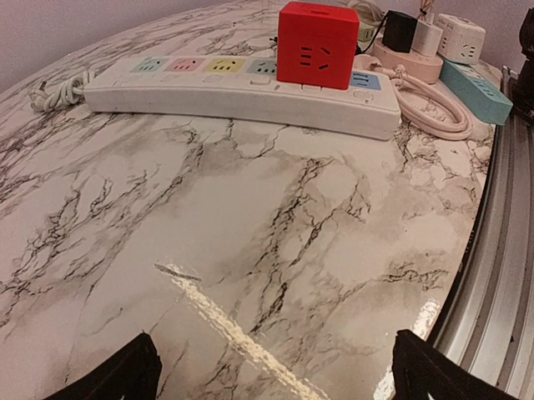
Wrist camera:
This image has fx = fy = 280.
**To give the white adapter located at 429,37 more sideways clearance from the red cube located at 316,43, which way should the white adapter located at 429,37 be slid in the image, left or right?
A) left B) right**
B) right

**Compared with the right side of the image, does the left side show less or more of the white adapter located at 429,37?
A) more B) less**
B) less

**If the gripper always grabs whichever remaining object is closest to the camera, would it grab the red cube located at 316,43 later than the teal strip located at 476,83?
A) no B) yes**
A) no

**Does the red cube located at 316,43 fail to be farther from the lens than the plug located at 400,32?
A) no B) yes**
B) yes

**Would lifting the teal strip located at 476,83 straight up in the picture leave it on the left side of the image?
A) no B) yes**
A) no

